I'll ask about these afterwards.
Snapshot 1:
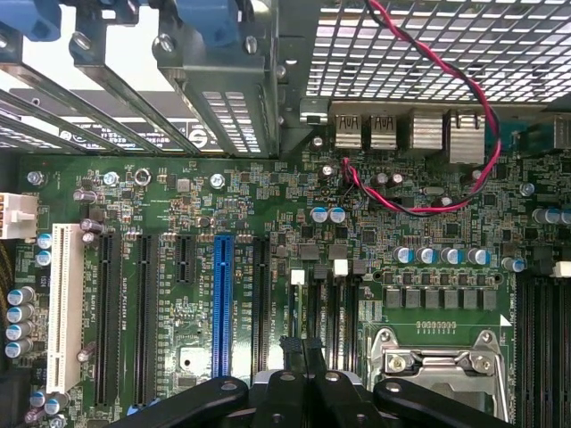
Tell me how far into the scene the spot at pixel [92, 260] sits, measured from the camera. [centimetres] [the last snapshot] about 19.3 centimeters
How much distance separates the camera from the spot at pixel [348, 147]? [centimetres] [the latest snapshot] about 18.1 centimeters
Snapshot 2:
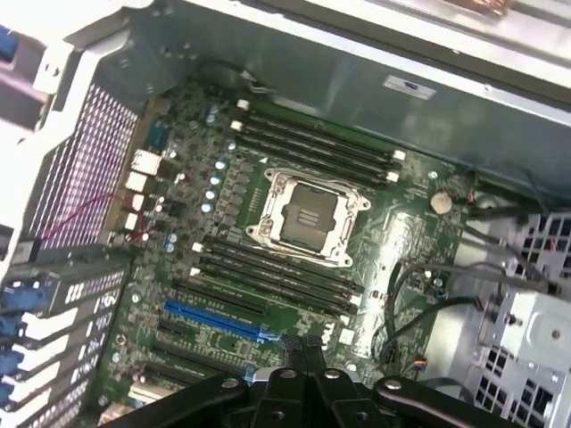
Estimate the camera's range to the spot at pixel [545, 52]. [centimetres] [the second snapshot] about 34.9 centimeters
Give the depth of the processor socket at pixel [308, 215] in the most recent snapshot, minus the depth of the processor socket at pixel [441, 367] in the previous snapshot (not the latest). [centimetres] 14.4 centimeters
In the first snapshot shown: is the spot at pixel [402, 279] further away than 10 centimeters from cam yes
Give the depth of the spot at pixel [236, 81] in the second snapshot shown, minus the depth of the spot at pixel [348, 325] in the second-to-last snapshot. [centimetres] 11.8 centimeters
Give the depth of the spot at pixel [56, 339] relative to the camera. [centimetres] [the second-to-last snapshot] about 17.9 centimeters
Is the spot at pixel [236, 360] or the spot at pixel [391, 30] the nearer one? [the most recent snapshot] the spot at pixel [391, 30]
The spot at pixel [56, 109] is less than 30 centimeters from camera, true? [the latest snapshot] yes
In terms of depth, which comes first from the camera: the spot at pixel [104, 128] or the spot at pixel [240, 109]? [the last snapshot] the spot at pixel [104, 128]
